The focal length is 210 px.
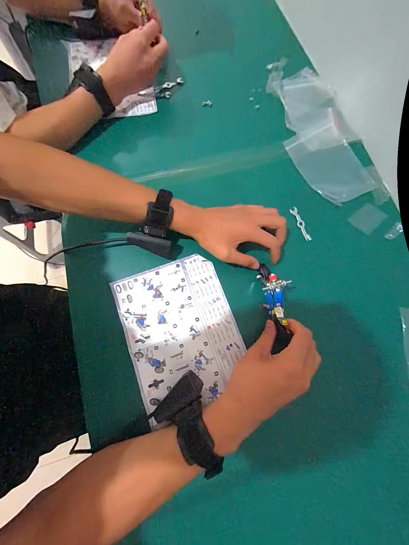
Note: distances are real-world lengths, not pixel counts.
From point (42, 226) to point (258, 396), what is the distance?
3.406 feet

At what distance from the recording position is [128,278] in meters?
0.338

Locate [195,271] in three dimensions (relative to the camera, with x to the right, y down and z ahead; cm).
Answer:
(-1.4, -0.2, 34.6)

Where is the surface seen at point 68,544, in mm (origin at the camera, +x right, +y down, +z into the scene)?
(-135, 270, 204)

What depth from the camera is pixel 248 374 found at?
0.835 feet

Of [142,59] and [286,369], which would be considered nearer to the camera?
[286,369]

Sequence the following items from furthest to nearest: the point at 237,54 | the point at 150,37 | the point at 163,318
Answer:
the point at 237,54 → the point at 150,37 → the point at 163,318

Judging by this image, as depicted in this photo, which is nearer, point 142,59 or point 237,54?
point 142,59

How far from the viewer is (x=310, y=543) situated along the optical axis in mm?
377

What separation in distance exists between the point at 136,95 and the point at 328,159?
41.0cm

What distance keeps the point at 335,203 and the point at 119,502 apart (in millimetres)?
527

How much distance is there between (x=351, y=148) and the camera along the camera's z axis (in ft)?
1.342

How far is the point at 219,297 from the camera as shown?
0.337 metres

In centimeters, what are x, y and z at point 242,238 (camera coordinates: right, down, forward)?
(5.7, -5.2, 31.0)

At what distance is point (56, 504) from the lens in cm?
22.6

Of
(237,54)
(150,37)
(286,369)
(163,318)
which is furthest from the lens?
(237,54)

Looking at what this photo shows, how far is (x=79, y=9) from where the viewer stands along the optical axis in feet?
1.419

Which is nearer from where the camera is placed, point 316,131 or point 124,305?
point 124,305

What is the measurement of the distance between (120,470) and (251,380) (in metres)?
0.181

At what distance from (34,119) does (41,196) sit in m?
0.210

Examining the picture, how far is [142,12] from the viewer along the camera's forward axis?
0.389m

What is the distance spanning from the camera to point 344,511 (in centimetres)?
41.3

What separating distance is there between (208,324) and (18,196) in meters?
0.301
